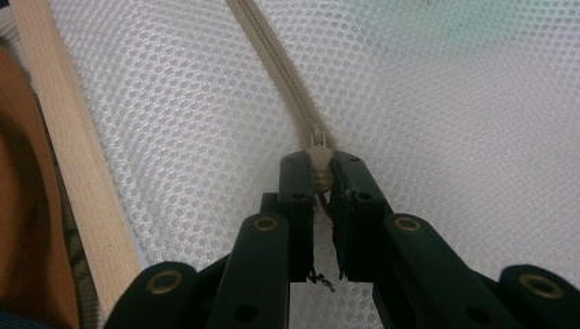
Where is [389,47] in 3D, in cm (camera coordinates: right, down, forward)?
(4.9, -5.8, 14.5)

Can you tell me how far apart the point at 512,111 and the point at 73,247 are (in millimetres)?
275

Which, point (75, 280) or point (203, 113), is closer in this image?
point (203, 113)

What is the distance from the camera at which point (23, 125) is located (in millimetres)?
190

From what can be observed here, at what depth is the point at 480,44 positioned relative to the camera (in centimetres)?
15.1

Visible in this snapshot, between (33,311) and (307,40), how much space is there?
0.698 feet

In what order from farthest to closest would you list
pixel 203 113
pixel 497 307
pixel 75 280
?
pixel 75 280 → pixel 203 113 → pixel 497 307

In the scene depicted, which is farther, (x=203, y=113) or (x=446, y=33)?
(x=446, y=33)

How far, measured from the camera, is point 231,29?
0.14 meters

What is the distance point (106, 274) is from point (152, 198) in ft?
0.13

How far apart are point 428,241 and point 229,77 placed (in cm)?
10.5

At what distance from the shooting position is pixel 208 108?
0.12 m

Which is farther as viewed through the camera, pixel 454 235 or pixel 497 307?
pixel 454 235

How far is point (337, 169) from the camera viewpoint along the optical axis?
0.09 metres

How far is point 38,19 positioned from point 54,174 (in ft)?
0.29

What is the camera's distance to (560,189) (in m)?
0.14

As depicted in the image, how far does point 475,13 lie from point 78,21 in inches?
7.76

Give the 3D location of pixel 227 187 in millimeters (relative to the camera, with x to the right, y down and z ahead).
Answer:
(-24, 8, 115)

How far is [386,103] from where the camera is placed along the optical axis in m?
0.14

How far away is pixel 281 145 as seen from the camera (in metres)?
0.12

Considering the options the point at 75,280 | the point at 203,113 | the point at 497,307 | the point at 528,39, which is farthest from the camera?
the point at 75,280

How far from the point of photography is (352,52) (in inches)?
5.55

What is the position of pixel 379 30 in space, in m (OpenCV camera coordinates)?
(0.044, -0.066, 0.144)
